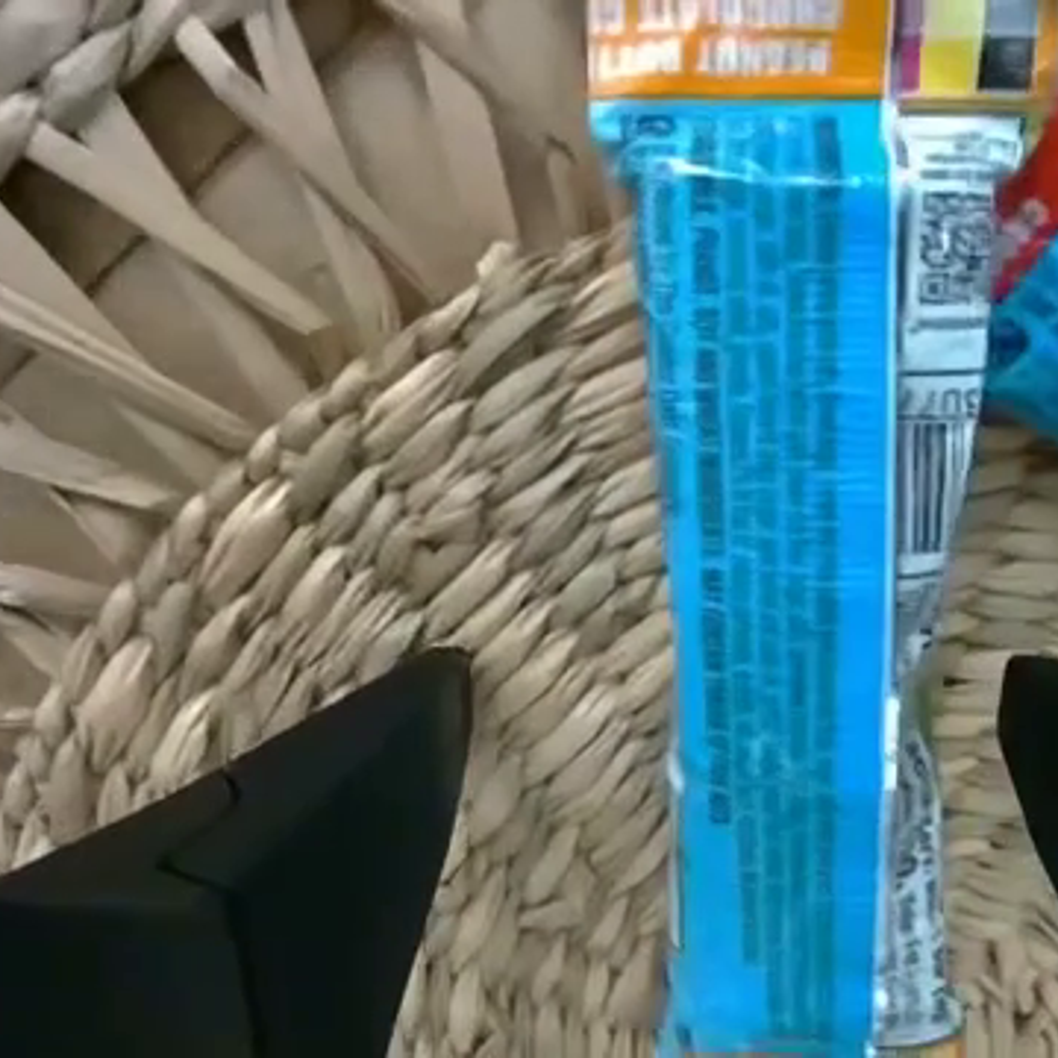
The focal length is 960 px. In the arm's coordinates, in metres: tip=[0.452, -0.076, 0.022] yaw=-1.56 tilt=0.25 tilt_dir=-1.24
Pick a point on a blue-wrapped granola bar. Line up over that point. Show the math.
Blue-wrapped granola bar: pixel (780, 592)
Where the gripper would land: (756, 702)
Error right in the image: about 0.001 m
Error up in the image: about 0.014 m
Image right, in the arm's axes = (cos(yaw), sin(yaw)) = (cos(-1.56), sin(-1.56)) = (0.011, -1.000)
Image up, in the arm's axes = (-sin(yaw), cos(yaw)) = (1.000, 0.011)
Move = error right * image right + error up * image up = 0.001 * (0.011, -1.000) + 0.014 * (1.000, 0.011) = (0.014, -0.001) m
Goal = tip + move = (0.452, -0.076) + (0.014, -0.001) = (0.466, -0.077) m
Distance to move = sqrt(0.014^2 + (-0.001)^2) = 0.014 m
Already lined up (within 0.02 m)? 0.014 < 0.02, so yes
